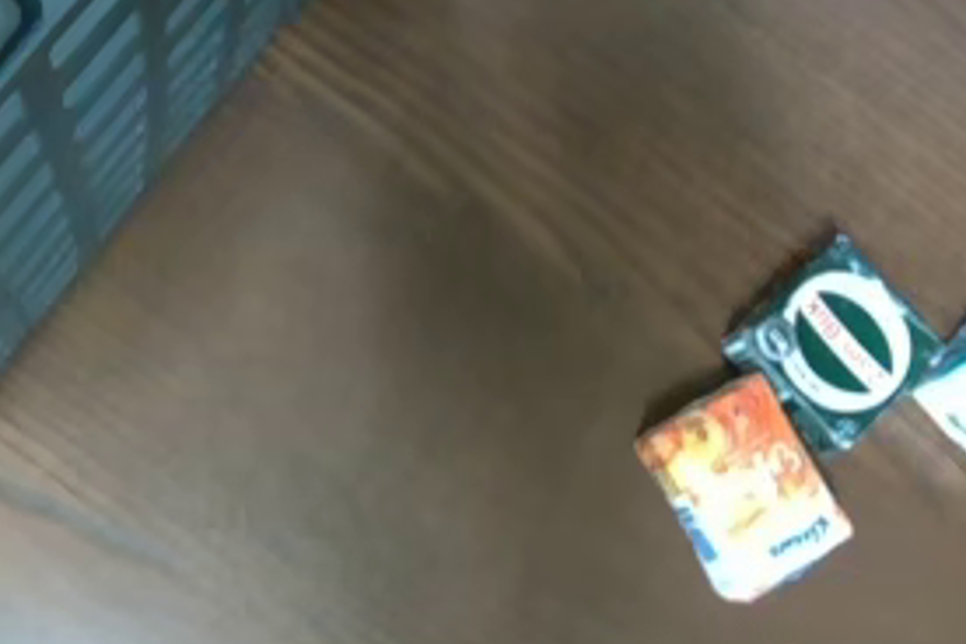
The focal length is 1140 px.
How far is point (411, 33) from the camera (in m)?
0.463
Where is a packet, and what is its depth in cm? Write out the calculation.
Position in the image: (838, 341)
Edges: (781, 291), (888, 402)
Size in pixels = √((888 - 781)² + (402 - 291)²) = 154 px
Physical size ≈ 6.1 cm
Distance from the camera = focal length × physical size / size in pixels = 1140 × 6.1 / 154 = 45.2 cm
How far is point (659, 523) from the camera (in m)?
0.454
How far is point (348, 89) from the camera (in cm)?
45.6
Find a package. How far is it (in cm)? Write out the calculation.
Position in the image: (729, 460)
Edges: (695, 403), (794, 576)
Size in pixels = √((794 - 695)² + (576 - 403)²) = 199 px
Physical size ≈ 7.6 cm
Distance from the camera = focal length × physical size / size in pixels = 1140 × 7.6 / 199 = 43.5 cm
